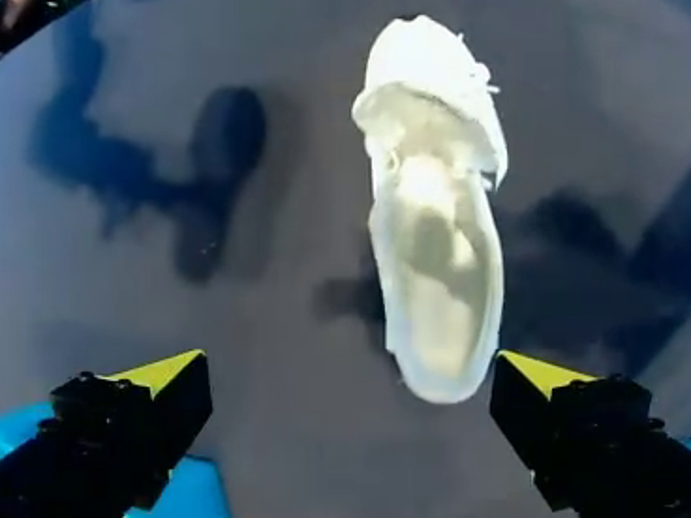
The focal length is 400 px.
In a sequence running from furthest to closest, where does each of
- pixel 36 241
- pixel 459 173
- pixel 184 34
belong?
pixel 36 241
pixel 184 34
pixel 459 173

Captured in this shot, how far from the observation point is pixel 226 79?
36.8 cm

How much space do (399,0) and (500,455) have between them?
44.1 centimetres

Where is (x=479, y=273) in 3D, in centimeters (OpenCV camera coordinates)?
(8.2, 1.0, 23.3)

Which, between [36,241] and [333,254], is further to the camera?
[36,241]

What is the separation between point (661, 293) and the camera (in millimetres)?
273

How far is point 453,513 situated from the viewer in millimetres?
329

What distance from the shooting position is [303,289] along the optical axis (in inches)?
14.00

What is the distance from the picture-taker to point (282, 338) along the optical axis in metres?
0.363

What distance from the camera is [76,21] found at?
0.437 metres

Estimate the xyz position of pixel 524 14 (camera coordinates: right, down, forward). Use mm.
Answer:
(170, -224, 292)

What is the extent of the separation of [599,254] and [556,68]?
6.67 inches

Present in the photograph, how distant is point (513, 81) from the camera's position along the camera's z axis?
300mm

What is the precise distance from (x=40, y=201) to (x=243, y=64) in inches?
14.99

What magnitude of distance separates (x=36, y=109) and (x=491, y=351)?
0.691 meters

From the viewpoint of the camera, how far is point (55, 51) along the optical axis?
45.0 cm

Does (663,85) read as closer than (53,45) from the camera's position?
Yes

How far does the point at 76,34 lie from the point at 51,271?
1.186ft

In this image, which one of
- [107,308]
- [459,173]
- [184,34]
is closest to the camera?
[459,173]

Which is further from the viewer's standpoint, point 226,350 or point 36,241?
point 36,241

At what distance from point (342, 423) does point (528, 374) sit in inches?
11.67

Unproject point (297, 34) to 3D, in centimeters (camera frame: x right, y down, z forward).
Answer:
(-4.9, -22.1, 34.7)

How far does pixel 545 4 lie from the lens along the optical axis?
0.937ft
